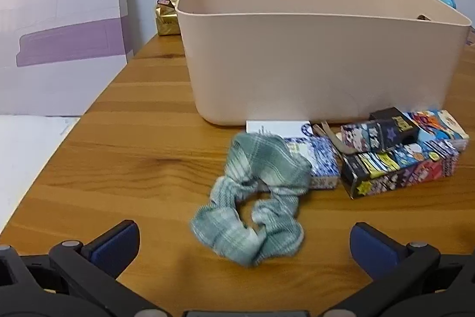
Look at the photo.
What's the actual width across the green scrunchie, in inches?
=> 2.4in
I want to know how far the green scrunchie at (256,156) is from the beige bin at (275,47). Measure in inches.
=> 3.6in
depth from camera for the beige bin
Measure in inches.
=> 9.6in
